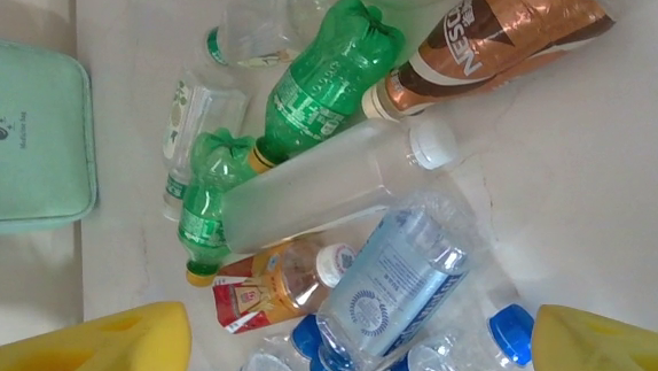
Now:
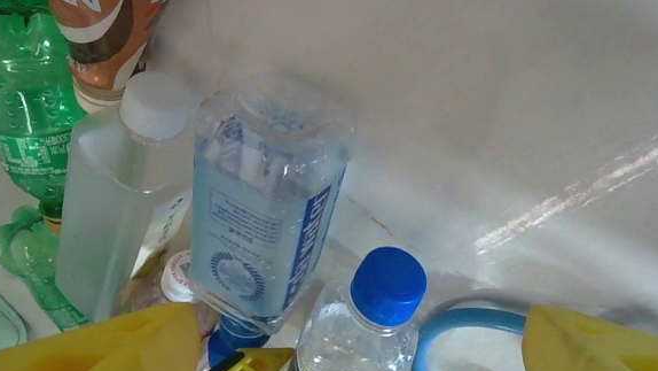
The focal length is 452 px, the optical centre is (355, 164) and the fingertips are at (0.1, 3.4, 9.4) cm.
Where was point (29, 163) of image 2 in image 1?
[298, 115]
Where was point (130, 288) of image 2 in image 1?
[281, 242]
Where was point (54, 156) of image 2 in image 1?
[315, 122]
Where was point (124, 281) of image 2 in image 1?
[284, 235]
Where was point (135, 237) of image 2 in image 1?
[335, 213]
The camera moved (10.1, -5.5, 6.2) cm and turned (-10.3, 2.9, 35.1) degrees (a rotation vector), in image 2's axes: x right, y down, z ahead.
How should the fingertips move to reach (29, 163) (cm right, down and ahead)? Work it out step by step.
Same point in image 1: (298, 115)
Lens distortion: small
With the camera's turn undone = (298, 115) rotated by (10.3, -2.9, -35.1) degrees = (231, 86)
Disparity in x = 231 - 29 = 202 px
Pixels from centre = 231 - 355 = -124 px
Depth = (focal length * move right - pixels from centre * move ahead) / disparity = (452 * 10.1 - (-124) * 6.2) / 202 = (4565.2 - (-768.8)) / 202 = 5334 / 202 = 26.4 cm
Right of the camera ≈ -19.3 cm
Down from the camera ≈ 0.0 cm
From the fingertips = (right, down, depth) - fingertips = (-19.3, 0.0, 26.4) - (0.1, 3.4, 9.4) = (-19.4, -3.4, 17.0) cm
If I closed now, would that point be between the fingertips? no
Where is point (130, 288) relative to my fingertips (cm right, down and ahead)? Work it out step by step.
Same point in image 1: (281, 242)
Lens distortion: small
With the camera's turn undone = (281, 242) rotated by (10.3, -2.9, -35.1) degrees = (294, 200)
Disparity in x = 294 - 130 = 164 px
Pixels from centre = 294 - 355 = -61 px
Depth = (focal length * move right - pixels from centre * move ahead) / disparity = (452 * 10.1 - (-61) * 6.2) / 164 = (4565.2 - (-378.2)) / 164 = 4943.4 / 164 = 30.1 cm
Right of the camera ≈ -15.1 cm
Down from the camera ≈ 8.4 cm
From the fingertips = (right, down, depth) - fingertips = (-15.1, 8.4, 30.1) - (0.1, 3.4, 9.4) = (-15.2, 5.0, 20.7) cm
If I closed now, would that point be between the fingertips? no
